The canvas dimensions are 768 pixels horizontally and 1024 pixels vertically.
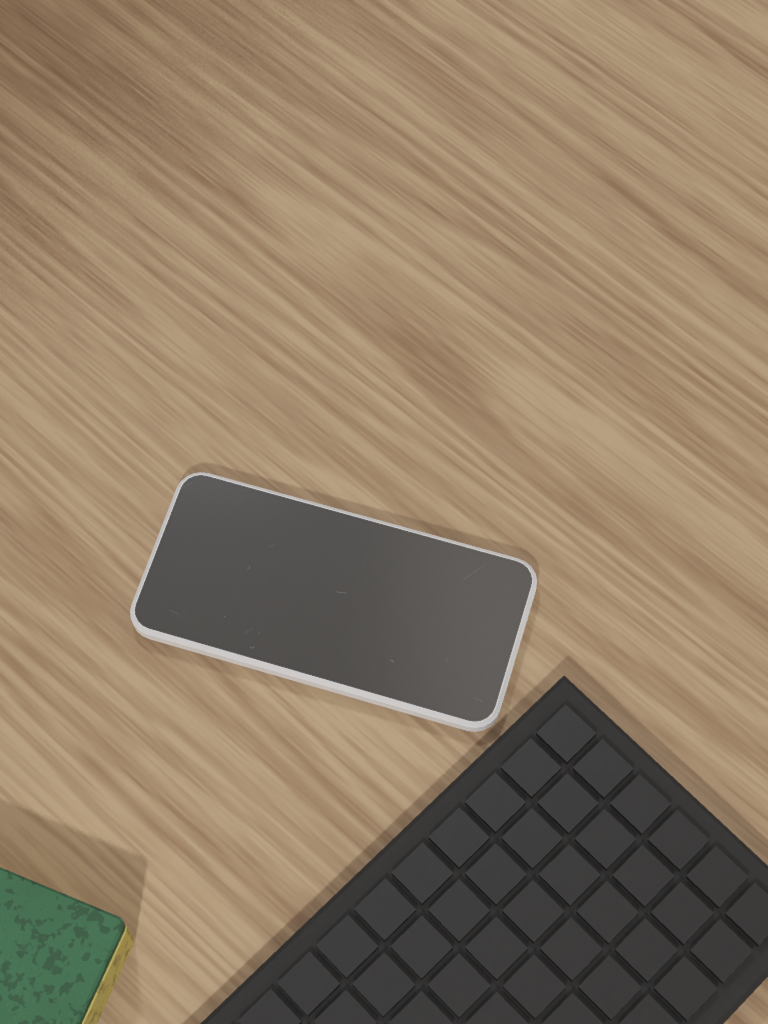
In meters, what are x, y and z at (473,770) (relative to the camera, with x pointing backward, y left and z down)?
(-0.721, -0.034, 0.097)

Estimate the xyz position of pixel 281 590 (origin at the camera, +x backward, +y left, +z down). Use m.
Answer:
(-0.758, 0.040, 0.031)

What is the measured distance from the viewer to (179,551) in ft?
2.512

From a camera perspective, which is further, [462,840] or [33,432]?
[33,432]

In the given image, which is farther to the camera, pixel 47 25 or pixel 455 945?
pixel 47 25

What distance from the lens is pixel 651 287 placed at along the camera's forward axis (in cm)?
82.1

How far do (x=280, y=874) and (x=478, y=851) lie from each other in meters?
0.075

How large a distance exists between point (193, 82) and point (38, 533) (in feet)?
0.748

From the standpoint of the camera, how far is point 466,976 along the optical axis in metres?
0.687

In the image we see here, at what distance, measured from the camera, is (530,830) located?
70.8 cm

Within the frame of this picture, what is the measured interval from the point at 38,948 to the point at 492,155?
0.393 metres

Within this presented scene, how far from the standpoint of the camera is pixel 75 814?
0.731 meters

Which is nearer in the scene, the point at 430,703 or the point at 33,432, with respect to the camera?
the point at 430,703

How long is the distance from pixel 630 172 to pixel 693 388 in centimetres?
10.9

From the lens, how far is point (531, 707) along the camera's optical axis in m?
0.732

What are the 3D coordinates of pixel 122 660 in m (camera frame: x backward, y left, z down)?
(-0.756, 0.103, 0.058)

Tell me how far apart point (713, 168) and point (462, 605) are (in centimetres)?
23.7

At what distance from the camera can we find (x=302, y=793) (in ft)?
2.404

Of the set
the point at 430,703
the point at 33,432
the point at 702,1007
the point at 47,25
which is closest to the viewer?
the point at 702,1007

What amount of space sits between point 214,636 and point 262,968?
0.431 feet

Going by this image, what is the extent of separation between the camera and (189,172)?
2.784ft

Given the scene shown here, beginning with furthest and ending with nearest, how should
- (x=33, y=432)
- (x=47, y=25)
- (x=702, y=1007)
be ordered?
(x=47, y=25), (x=33, y=432), (x=702, y=1007)

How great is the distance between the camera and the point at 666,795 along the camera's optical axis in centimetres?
71.6
